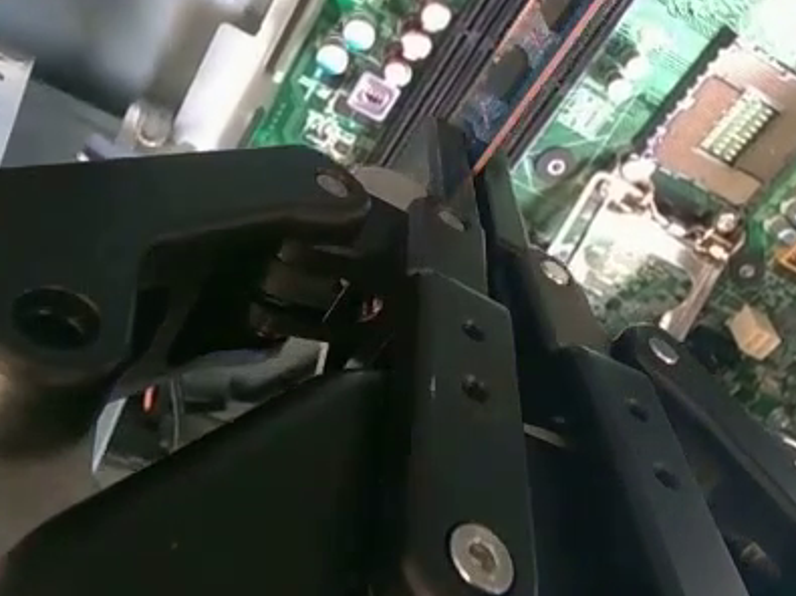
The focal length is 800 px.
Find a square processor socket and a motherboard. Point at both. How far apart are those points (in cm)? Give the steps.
Square processor socket: pixel (752, 115), depth ≈ 22.3 cm
Motherboard: pixel (746, 11), depth ≈ 20.8 cm
Difference in the image plane ≈ 2.7 cm
Depth difference = 22.3 − 20.8 = 1.5 cm
Straight-line distance = √(difference in the image plane² + depth difference²) = √(2.7² + 1.5²) = 3.1 cm
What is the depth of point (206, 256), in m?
0.090
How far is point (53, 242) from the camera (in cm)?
7.5
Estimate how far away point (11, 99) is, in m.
0.173
